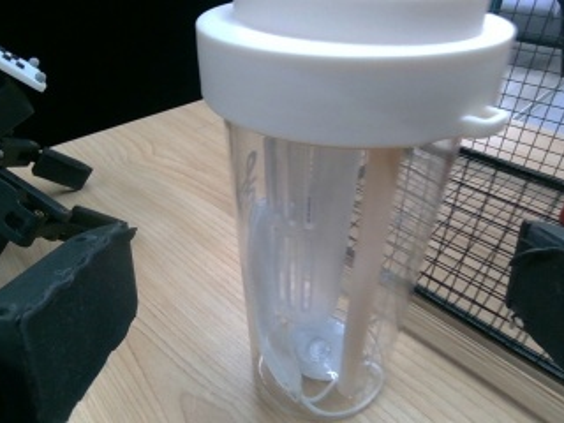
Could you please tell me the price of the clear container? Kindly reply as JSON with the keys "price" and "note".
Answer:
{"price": null, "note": "The price of the container can't be told from this photo."}
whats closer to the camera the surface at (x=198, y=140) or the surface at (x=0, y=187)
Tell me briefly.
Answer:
The surface at (x=0, y=187) sits closer.
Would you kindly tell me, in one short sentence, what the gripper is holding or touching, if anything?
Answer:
The gripper does not appear to be holding or touching anything.
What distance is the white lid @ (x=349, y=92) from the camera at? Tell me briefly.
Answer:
About 78 mm from the camera.
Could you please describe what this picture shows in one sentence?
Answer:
A clear plastic container with a white lid stands on a light wooden surface, with dark gripper fingers at the edges of the view and a black wire mesh behind it.
